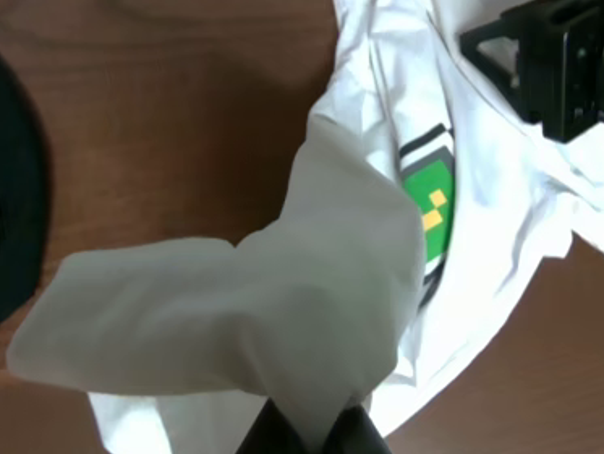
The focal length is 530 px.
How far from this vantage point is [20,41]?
383mm

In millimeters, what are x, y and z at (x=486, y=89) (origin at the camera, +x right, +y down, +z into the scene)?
(123, -91, 345)

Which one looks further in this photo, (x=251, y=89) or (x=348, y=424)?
(x=251, y=89)

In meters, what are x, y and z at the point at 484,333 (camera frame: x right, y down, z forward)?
(0.119, 0.069, 0.338)

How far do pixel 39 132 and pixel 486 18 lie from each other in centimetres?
33.0

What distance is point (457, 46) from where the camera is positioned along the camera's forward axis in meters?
0.36

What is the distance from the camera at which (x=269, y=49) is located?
391mm

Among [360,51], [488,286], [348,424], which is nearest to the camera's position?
[348,424]

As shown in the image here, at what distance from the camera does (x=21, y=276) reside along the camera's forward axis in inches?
13.27

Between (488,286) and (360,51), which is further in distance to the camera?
(360,51)

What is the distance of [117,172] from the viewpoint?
1.209 ft

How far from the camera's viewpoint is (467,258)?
13.13 inches

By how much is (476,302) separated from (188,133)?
228mm

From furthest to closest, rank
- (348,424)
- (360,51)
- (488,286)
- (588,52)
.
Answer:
(360,51) > (488,286) > (588,52) > (348,424)

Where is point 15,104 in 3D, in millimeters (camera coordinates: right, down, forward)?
(-196, -84, 362)

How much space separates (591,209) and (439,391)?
159 mm

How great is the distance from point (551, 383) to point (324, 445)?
0.33m

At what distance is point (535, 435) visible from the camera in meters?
0.35

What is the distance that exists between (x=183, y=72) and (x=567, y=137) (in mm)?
261

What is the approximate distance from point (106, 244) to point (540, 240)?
29.0 centimetres

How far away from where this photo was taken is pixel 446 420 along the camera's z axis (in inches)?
13.72

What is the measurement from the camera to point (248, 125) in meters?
0.38

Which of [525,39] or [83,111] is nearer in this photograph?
[525,39]
